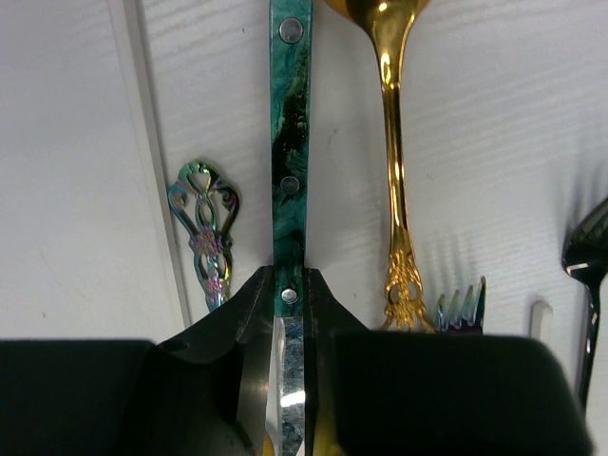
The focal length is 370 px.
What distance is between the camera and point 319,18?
107 millimetres

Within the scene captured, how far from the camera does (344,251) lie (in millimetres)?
147

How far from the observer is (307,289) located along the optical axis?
0.12 metres

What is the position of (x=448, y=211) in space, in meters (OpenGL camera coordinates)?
(0.055, 0.008, -0.138)

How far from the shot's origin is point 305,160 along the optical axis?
118 mm

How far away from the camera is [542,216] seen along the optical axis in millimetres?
139

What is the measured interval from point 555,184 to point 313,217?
88 millimetres

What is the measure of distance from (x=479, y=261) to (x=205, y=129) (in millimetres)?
117

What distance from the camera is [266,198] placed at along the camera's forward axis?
135 millimetres

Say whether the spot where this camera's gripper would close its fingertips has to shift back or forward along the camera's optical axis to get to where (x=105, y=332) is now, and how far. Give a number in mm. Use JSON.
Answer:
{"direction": "forward", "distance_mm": 19}

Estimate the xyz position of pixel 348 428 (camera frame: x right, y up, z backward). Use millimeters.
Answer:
(4, -18, -34)

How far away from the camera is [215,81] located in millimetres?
116

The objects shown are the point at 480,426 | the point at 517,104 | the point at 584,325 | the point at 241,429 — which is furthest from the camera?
the point at 584,325

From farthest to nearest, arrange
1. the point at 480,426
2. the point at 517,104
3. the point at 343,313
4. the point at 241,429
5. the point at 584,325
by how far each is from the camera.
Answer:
1. the point at 584,325
2. the point at 517,104
3. the point at 343,313
4. the point at 241,429
5. the point at 480,426

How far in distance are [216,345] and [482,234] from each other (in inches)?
4.49

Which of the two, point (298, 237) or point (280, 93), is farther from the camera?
point (298, 237)

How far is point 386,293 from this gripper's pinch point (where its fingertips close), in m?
0.04

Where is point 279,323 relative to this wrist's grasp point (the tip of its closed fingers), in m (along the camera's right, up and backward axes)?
(-0.003, -0.019, 0.000)

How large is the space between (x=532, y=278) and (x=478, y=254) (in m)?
0.03

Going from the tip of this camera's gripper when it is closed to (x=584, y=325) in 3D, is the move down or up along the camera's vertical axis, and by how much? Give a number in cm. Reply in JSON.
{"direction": "down", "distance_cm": 2.5}

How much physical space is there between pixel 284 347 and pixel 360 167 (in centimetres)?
8.1

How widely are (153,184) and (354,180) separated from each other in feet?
0.24

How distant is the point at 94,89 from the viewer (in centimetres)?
11.7

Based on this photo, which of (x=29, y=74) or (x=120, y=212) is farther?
(x=120, y=212)

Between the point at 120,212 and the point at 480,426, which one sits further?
the point at 120,212

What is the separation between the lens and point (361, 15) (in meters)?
0.10

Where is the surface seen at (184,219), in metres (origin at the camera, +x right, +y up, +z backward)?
(-0.043, 0.005, -0.138)
